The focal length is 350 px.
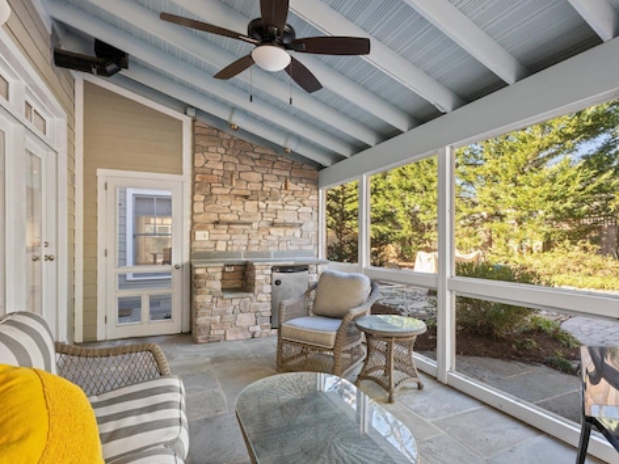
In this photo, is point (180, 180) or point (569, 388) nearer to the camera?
point (569, 388)

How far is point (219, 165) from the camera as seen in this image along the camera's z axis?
5271 millimetres

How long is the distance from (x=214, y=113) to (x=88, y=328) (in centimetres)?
309

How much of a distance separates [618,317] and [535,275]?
0.61 m

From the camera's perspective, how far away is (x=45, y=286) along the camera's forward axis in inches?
145

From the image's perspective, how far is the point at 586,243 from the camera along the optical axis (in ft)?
6.96

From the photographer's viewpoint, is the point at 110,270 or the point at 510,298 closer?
the point at 510,298

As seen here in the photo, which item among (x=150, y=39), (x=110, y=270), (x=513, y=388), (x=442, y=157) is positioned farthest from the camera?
(x=110, y=270)

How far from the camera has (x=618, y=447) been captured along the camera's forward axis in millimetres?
1317

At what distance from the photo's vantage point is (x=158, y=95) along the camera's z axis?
4.92 meters

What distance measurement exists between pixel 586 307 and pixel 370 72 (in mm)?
2518

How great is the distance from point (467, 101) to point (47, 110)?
13.2ft

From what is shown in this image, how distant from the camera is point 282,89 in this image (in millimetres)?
3757

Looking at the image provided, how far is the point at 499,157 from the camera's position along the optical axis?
2.80 m

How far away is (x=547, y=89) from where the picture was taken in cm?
227

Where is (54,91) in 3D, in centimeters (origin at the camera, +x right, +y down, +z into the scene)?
(-242, -135, 374)

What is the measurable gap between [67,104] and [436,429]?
16.0 feet

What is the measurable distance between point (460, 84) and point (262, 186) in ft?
10.8

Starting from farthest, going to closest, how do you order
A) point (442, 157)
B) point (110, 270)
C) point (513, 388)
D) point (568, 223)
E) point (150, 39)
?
point (110, 270) → point (150, 39) → point (442, 157) → point (513, 388) → point (568, 223)

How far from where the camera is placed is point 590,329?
2.15 metres

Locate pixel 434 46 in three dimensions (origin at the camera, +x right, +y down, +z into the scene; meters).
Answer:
(0.96, -1.40, 2.65)

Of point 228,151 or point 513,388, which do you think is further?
point 228,151

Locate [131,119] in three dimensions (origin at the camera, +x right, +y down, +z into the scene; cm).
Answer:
(-226, -143, 490)
